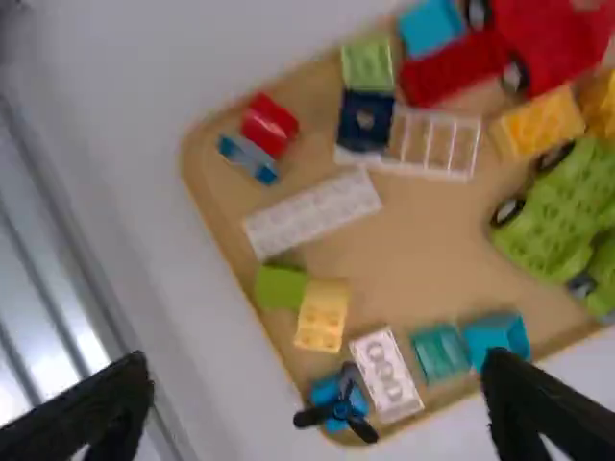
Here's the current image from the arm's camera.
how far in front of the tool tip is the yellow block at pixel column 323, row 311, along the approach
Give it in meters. 0.148 m in the pointing direction.
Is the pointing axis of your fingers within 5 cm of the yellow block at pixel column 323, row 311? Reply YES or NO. NO.
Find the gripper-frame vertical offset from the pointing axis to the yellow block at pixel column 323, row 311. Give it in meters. It's 0.096 m down.
